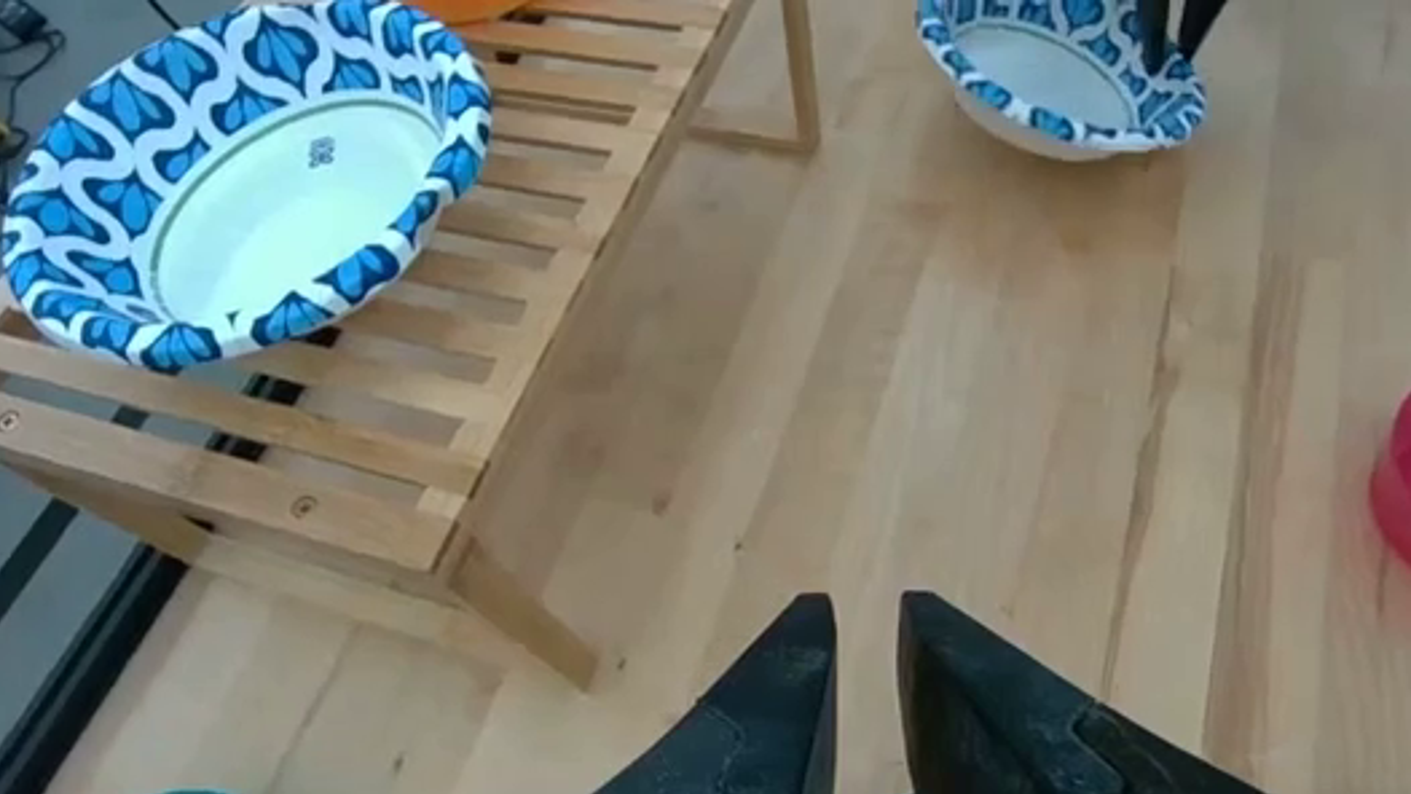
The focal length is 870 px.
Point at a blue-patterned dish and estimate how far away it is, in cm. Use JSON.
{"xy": [242, 175], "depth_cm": 37.6}
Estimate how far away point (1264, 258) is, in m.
0.497
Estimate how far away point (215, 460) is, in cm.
31.4
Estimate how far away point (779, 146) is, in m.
0.579
